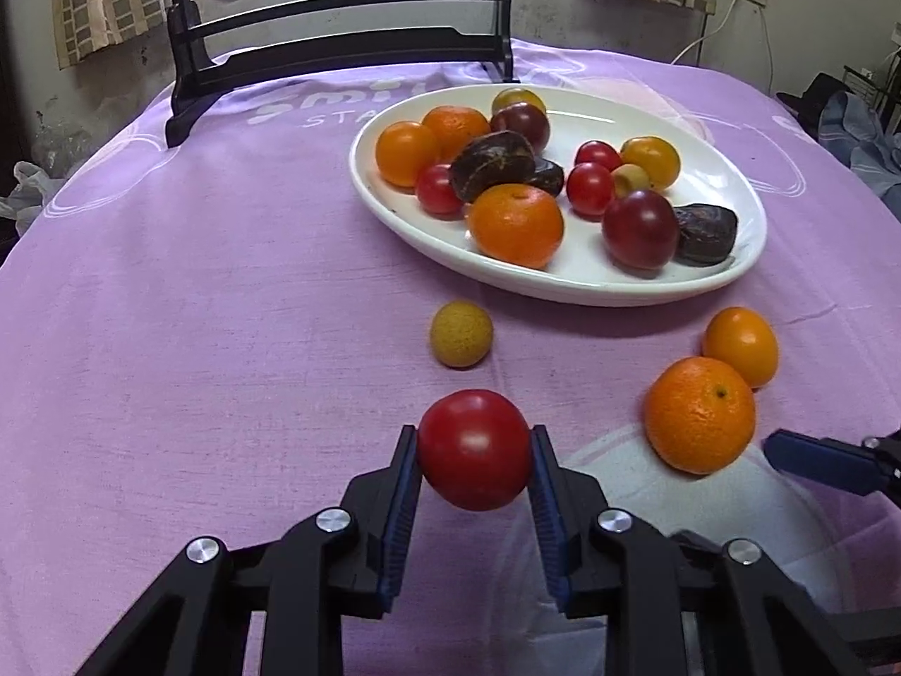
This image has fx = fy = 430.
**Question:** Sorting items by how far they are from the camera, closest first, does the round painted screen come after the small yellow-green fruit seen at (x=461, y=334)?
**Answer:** Yes

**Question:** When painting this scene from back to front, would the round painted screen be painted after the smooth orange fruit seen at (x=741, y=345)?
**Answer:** No

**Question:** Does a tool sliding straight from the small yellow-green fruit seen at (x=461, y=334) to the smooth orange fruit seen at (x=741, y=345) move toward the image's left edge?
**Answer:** No

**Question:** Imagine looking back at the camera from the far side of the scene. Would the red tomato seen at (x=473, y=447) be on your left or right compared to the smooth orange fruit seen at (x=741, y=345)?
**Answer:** Right

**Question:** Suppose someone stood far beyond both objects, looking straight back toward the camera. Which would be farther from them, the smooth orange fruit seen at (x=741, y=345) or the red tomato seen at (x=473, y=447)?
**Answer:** The red tomato

